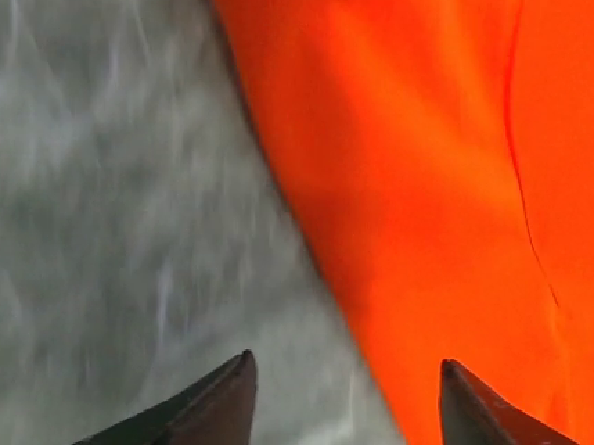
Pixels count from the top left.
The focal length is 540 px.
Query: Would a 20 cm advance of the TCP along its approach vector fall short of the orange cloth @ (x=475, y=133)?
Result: No.
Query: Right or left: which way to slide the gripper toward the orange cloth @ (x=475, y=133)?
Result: Right.
